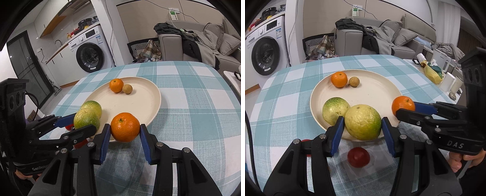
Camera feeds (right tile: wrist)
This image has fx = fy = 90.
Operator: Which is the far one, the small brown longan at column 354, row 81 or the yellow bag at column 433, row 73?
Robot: the yellow bag
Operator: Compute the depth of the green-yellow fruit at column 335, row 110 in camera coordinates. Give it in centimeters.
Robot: 12.8 cm
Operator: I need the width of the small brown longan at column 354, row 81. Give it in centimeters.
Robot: 2.7 cm
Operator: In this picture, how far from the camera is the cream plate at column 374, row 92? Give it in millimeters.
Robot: 229 mm
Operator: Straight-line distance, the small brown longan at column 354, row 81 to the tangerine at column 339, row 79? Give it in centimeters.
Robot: 3.8 cm
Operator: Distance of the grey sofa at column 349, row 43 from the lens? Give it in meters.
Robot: 0.783 m
